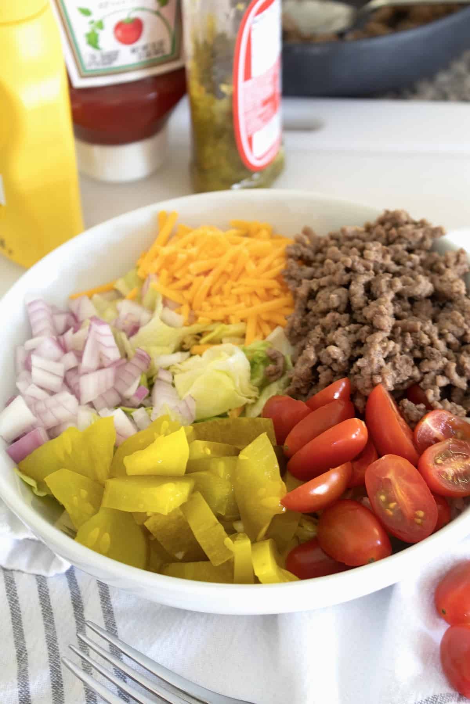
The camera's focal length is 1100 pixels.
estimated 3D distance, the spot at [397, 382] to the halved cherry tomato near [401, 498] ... 5.4 centimeters
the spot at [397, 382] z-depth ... 40.3 centimeters
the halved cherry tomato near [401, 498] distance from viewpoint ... 36.5 centimeters
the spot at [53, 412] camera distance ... 41.1 centimeters
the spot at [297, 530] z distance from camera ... 38.0 centimeters
